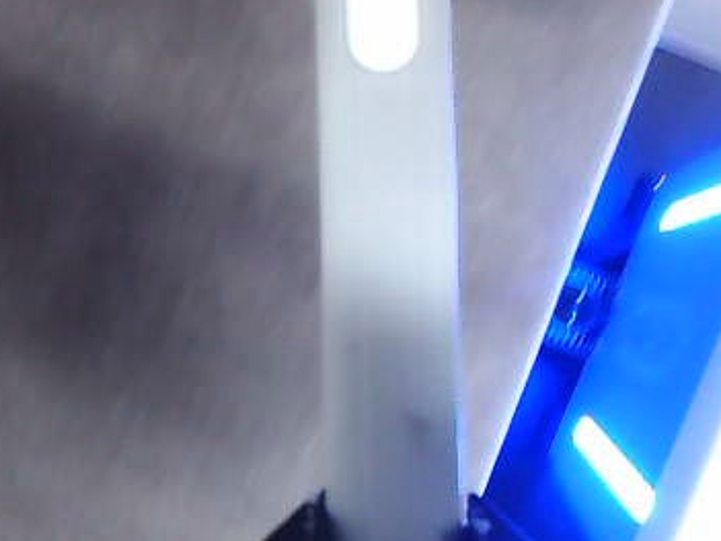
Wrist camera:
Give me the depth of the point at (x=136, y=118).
About 22.1 cm.
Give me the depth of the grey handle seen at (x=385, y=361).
About 11.3 cm.
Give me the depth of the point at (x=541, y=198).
About 22.5 cm.
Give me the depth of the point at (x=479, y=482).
About 22.6 cm.
